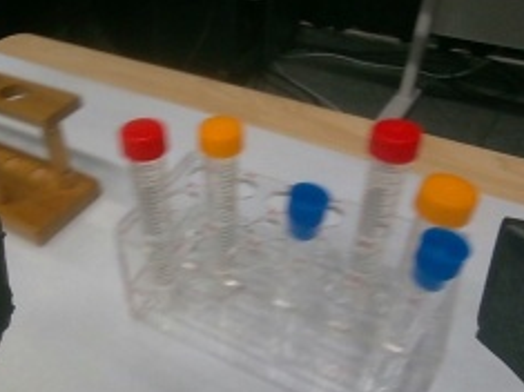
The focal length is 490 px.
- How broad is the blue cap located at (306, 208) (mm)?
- The blue cap located at (306, 208): about 13 mm.
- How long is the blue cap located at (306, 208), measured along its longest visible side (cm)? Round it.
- Roughly 2 cm.
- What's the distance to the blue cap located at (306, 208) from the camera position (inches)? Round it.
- About 7 in.
